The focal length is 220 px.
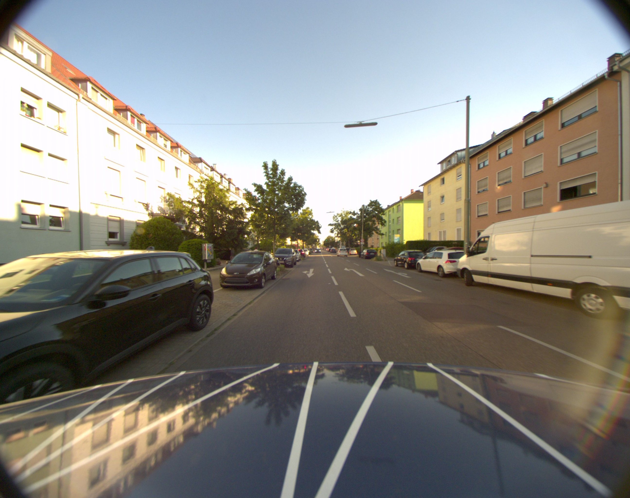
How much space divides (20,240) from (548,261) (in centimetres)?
2115

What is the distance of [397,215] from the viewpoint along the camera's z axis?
2038 inches

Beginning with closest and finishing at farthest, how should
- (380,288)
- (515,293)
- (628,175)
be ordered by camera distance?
(515,293) < (380,288) < (628,175)

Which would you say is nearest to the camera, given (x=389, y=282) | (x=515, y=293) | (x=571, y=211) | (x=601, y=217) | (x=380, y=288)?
(x=601, y=217)

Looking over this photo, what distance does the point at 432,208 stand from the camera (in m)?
36.1

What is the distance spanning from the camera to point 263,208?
12.8 meters

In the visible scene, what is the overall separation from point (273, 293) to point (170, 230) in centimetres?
1233

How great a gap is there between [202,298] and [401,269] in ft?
54.4

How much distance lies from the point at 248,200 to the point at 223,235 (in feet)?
29.3

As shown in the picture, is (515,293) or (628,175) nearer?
(515,293)

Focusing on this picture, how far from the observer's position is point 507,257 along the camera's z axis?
7.28 m

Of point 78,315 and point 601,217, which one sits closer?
point 78,315

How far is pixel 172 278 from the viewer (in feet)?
12.3

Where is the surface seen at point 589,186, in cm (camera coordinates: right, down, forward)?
(2180, -515, 1764)

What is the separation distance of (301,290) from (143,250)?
42.5ft

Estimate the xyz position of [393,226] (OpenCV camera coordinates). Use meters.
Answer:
(19.06, -6.15, 54.68)

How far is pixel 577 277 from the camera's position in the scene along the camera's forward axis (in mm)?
5320

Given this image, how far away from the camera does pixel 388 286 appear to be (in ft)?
32.4

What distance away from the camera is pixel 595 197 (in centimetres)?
1462

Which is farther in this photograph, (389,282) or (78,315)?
(389,282)

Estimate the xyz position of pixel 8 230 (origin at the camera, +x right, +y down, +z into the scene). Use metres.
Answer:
(-14.33, -0.99, 10.30)

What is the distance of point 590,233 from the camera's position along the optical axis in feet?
16.9

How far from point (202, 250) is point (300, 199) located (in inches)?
309
